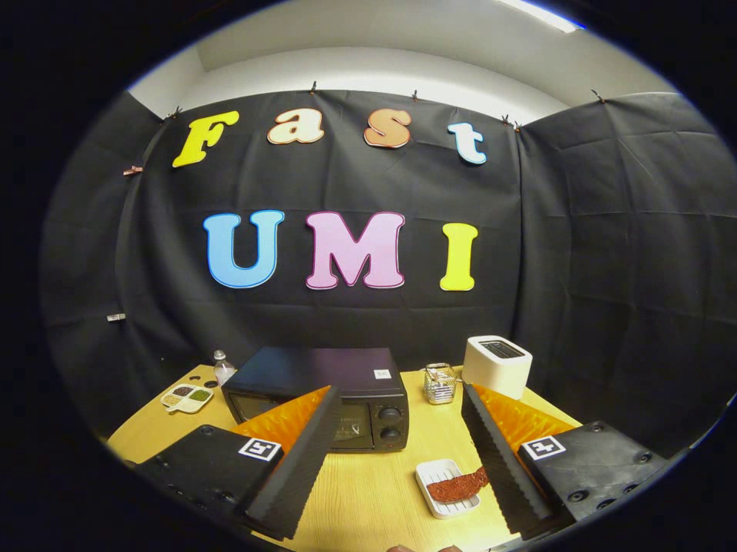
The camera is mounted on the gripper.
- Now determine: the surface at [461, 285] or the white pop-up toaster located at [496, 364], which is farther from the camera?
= surface at [461, 285]
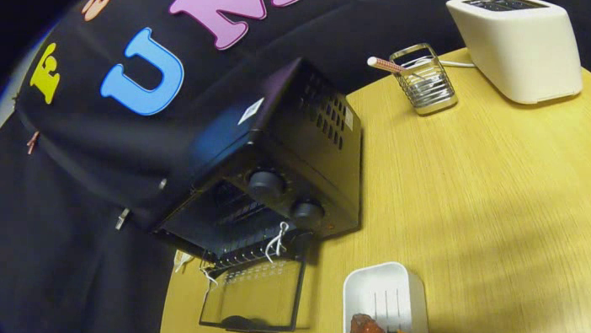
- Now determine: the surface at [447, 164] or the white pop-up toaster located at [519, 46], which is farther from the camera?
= surface at [447, 164]
